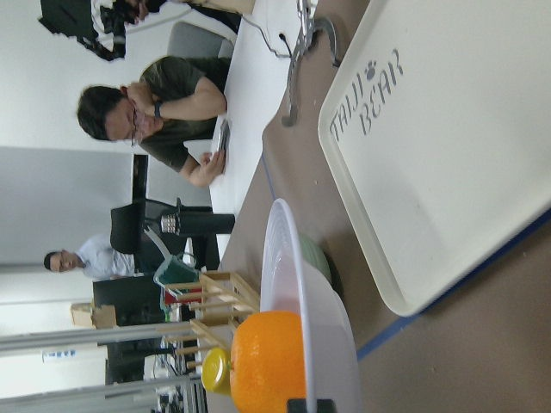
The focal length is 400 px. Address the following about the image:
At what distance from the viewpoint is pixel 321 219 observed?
517mm

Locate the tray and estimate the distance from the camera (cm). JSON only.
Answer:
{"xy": [448, 171], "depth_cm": 31.5}

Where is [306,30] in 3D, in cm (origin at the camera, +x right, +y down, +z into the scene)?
(4.2, -24.0, 54.4)

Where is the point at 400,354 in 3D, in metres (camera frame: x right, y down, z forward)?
(0.117, 0.140, 0.371)

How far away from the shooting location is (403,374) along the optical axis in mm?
367

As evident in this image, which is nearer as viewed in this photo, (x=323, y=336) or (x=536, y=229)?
(x=323, y=336)

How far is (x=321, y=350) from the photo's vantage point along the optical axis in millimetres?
198

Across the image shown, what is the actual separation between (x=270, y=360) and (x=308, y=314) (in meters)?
0.067

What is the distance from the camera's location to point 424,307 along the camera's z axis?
0.332 m

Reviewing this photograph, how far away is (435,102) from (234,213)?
984mm

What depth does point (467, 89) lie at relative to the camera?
11.70 inches

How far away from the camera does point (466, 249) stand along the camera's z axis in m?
0.298

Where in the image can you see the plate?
(287, 283)

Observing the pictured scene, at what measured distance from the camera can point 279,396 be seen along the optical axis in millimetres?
242

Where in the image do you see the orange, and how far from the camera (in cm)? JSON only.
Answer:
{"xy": [268, 362], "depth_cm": 25.1}

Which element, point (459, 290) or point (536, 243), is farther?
point (459, 290)

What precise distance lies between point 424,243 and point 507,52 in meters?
0.155

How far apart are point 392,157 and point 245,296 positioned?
475mm

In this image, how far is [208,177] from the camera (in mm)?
1493

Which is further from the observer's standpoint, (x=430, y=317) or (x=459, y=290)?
(x=430, y=317)
